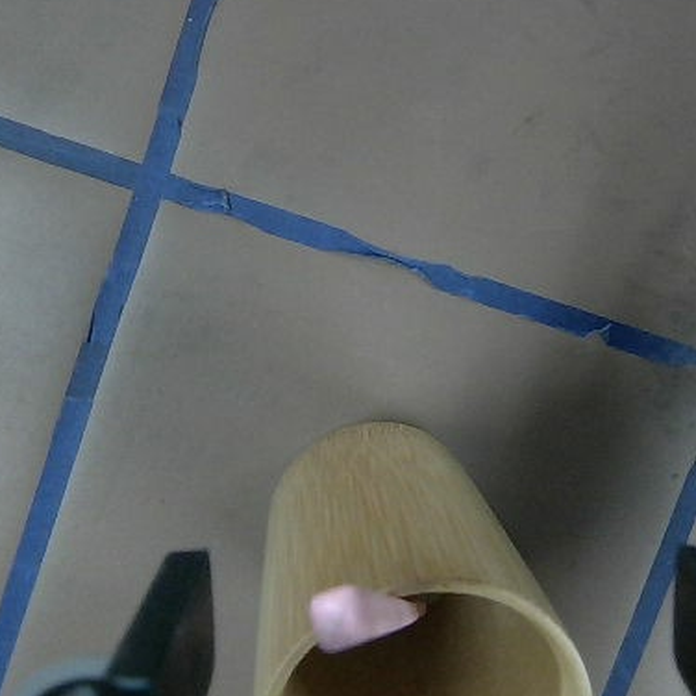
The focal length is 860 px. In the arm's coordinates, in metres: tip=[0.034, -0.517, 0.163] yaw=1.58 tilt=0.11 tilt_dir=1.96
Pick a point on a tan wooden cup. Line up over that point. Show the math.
Tan wooden cup: pixel (374, 509)
Going straight down, the gripper lands at: (366, 401)
Error right in the image ≈ -0.005 m
Error up in the image ≈ -0.014 m
Image right, in the arm's axes = (cos(yaw), sin(yaw)) = (cos(1.58), sin(1.58)) = (-0.009, 1.000)
Image up, in the arm's axes = (-sin(yaw), cos(yaw)) = (-1.000, -0.009)
Move = error right × image right + error up × image up = -0.005 × (-0.009, 1.000) + (-0.014) × (-1.000, -0.009) = (0.014, -0.005) m
New position = tip + move = (0.034, -0.517) + (0.014, -0.005) = (0.048, -0.522) m
Length of the move = √(0.014² + (-0.005)²) = 0.015 m
Lined up already (within 0.02 m)? 0.015 < 0.02, so yes
